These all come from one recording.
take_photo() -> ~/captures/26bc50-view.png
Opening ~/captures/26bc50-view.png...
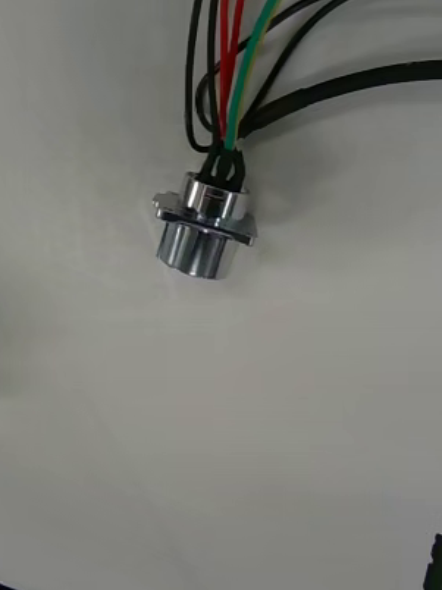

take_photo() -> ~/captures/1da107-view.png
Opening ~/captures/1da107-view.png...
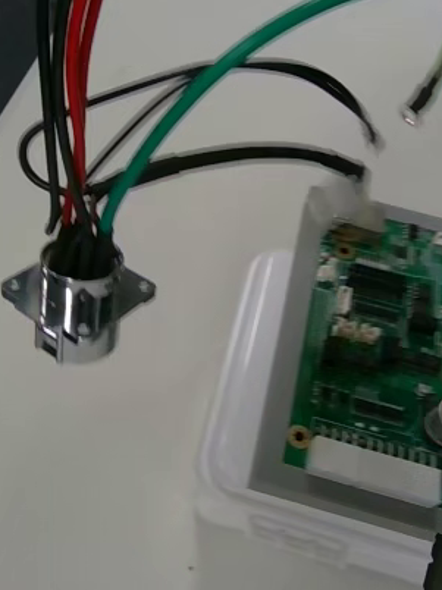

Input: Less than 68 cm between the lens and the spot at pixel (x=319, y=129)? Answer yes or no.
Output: yes
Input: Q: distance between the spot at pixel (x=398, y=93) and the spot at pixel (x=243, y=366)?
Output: approximately 41 cm
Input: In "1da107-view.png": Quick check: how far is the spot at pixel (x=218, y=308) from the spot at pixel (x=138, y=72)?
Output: approximately 27 cm
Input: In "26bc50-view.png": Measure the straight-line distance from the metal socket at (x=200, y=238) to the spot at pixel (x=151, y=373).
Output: approximately 10 cm
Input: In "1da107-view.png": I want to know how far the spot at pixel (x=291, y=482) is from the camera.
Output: approximately 23 cm
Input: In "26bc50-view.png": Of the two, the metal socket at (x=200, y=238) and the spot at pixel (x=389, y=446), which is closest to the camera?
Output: the metal socket at (x=200, y=238)
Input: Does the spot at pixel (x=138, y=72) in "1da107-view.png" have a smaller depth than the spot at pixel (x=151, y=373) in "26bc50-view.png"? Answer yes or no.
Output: no
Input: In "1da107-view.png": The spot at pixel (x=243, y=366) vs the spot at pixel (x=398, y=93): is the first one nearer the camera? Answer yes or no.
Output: yes
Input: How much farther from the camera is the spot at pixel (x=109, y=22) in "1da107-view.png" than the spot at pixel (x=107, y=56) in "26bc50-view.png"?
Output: 40 cm
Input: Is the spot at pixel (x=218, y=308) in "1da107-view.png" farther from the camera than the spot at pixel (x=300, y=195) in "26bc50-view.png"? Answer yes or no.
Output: yes
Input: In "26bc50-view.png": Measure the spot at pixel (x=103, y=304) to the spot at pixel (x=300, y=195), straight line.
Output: approximately 11 cm
